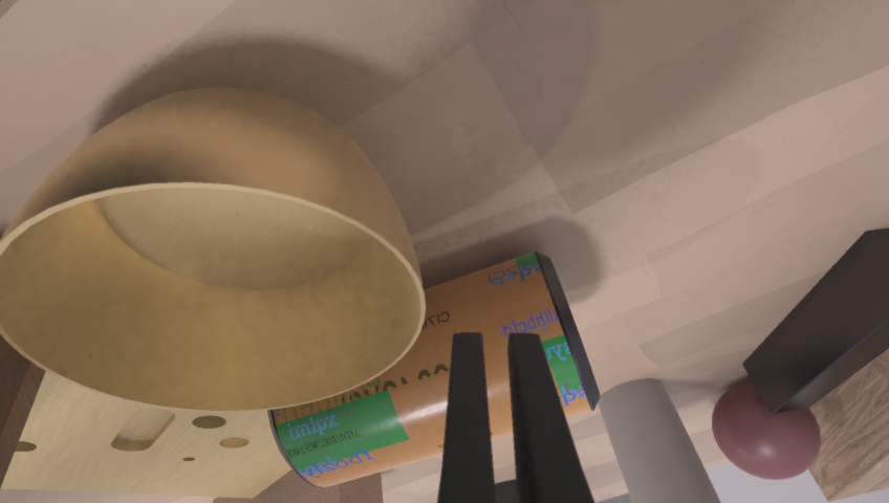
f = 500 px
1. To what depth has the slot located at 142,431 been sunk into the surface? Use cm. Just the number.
0.5
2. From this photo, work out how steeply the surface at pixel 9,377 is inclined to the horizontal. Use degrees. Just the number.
90
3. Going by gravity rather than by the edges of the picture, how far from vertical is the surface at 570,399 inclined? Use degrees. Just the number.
76
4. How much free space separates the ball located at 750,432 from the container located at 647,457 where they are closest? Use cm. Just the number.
3.8
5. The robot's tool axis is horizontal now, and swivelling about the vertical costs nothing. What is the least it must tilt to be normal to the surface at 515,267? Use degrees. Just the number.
29
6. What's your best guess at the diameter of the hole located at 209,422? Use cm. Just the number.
1.7
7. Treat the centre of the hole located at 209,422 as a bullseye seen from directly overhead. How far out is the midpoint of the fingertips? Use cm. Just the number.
20.5
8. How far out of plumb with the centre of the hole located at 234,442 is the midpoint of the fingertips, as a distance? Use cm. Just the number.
23.0
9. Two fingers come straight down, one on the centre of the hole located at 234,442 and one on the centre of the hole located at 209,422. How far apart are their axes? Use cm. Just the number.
3.2
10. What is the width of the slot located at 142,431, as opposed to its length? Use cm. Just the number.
1.9
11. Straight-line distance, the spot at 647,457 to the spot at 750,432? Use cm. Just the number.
8.7
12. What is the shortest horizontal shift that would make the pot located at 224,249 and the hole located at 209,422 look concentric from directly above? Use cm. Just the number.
15.2
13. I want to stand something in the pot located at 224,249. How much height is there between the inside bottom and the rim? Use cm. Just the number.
4.6
